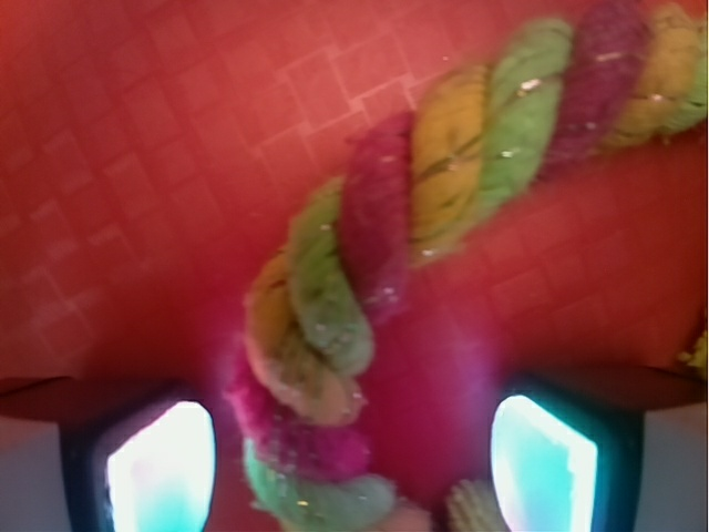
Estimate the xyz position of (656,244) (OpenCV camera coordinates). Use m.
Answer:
(0.063, -0.005, 0.067)

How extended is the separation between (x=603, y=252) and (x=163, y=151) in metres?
0.087

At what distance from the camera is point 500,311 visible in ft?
0.232

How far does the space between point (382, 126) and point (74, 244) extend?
0.217ft

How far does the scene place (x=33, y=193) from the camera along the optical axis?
2.80 inches

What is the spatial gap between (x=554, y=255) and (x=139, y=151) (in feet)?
0.270

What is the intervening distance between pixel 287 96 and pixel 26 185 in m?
0.058

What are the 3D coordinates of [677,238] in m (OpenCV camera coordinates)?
(0.068, -0.006, 0.066)

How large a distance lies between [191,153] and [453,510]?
9.4 centimetres

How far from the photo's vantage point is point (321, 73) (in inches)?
2.56

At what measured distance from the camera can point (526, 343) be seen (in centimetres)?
7.2

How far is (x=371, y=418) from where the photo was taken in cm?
7.6

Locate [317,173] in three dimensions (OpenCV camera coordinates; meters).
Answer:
(-0.004, -0.018, 0.068)

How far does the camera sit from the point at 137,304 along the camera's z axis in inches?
2.93

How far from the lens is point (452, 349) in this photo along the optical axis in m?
0.073

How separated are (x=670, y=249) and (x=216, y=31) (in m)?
0.097

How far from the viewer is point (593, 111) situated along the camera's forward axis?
5.6cm

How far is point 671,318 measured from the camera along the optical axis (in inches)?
2.72
